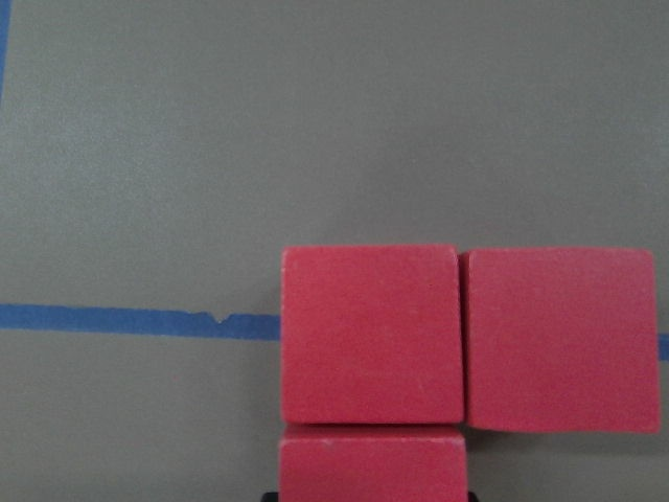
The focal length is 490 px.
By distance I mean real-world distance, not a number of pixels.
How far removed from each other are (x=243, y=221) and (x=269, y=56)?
68mm

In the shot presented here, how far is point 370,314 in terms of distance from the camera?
0.456 ft

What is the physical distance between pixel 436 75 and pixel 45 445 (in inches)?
8.28

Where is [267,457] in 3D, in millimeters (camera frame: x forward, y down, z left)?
(182, 77, 25)

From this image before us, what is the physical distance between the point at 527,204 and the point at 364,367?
0.097 meters

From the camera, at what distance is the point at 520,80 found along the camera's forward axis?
192 mm

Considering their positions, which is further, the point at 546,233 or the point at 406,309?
the point at 546,233

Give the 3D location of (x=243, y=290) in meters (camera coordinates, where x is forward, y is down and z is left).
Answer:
(0.189, 0.014, 0.036)

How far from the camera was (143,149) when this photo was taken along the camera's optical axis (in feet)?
0.646

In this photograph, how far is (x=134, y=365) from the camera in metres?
0.188

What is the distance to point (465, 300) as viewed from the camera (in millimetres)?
140

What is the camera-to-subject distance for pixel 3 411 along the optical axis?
0.188m

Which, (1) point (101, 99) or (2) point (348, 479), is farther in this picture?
(1) point (101, 99)

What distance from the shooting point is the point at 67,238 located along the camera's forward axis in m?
0.194

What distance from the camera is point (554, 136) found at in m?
0.189

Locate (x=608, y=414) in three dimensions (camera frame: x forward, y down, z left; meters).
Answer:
(0.131, 0.044, -0.074)

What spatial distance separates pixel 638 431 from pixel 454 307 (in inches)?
2.28

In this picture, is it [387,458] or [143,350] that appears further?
[143,350]

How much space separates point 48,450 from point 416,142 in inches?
7.33

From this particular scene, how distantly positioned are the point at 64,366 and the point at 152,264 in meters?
0.052

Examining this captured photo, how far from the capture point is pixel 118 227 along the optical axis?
194 millimetres

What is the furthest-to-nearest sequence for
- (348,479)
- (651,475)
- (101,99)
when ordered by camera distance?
1. (101,99)
2. (651,475)
3. (348,479)

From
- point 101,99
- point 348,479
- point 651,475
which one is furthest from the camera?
point 101,99
